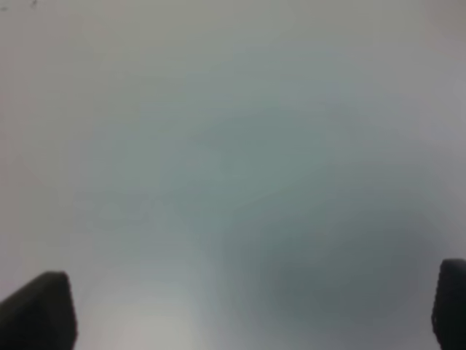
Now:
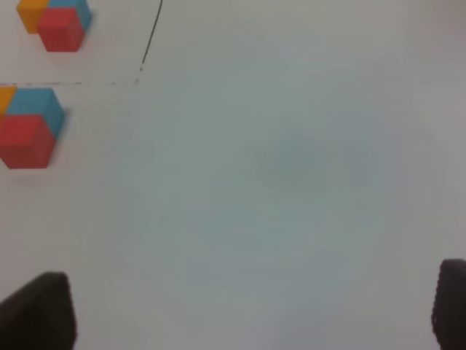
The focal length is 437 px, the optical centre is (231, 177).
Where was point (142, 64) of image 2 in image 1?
out of view
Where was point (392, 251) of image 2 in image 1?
[364, 226]
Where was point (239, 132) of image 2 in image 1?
[183, 69]
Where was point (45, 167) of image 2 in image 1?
out of view
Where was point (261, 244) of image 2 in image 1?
[217, 229]
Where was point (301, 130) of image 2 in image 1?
[261, 62]
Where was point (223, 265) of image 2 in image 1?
[176, 259]
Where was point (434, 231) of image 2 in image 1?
[413, 197]
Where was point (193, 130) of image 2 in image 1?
[123, 70]
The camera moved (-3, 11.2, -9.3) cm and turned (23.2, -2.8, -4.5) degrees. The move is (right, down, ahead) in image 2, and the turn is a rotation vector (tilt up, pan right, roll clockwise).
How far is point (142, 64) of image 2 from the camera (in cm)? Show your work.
In image 1: out of view, so can't triangulate
Estimated depth ~ 56.1 cm
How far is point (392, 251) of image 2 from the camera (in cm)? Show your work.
In image 1: (364, 226)
Lens distortion: small
With the camera's turn undone = (364, 226) rotated by (-23.2, 2.8, 4.5) degrees = (397, 442)
Shift in y = 442 - 251 = 191 px
Pixels from centre = 442 - 177 = 265 px
Depth = (focal length * move down - pixels from centre * move ahead) / shift = (437 * 11.2 - 265 * (-9.3)) / 191 = (4894.4 - (-2464.5)) / 191 = 7358.9 / 191 = 38.5 cm
